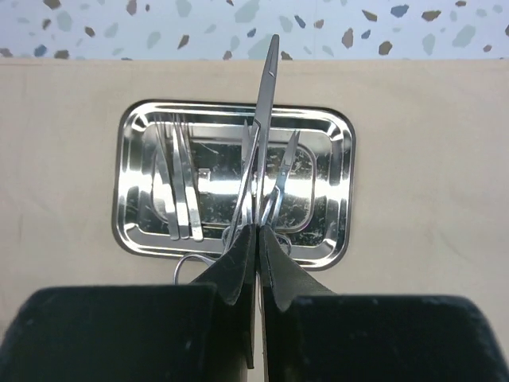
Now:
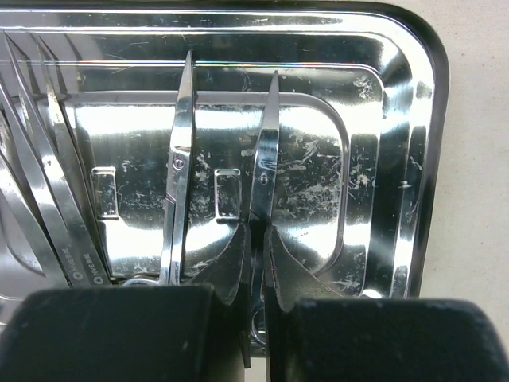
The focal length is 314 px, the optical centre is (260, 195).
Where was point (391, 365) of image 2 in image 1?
on the gripper
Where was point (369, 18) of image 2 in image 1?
[323, 113]
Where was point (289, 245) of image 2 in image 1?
[287, 211]
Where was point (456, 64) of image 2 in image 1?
[362, 132]
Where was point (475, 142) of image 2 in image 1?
[373, 166]
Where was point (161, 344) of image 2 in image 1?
on the gripper
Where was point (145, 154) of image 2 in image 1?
[224, 164]
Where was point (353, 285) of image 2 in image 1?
[319, 235]
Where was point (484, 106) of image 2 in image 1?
[376, 150]
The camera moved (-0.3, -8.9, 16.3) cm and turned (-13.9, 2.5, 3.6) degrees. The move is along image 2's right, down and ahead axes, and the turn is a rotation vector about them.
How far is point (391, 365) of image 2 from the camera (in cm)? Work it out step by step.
In image 1: it moves with the camera, so can't triangulate
Depth ≈ 2.9 cm
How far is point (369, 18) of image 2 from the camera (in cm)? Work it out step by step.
In image 1: (323, 113)
Lens distortion: small
With the camera's turn undone = (323, 113) rotated by (13.9, -2.5, -3.6) degrees = (306, 21)
Shift in x = 306 - 369 = -63 px
Pixels from centre = 306 - 260 = 46 px
Depth = (focal length × move right - pixels from centre × move ahead) / shift = (314 × (-0.3) - 46 × 16.3) / (-63) = (-94.2 - 749.8) / (-63) = -844 / (-63) = 13.4 cm
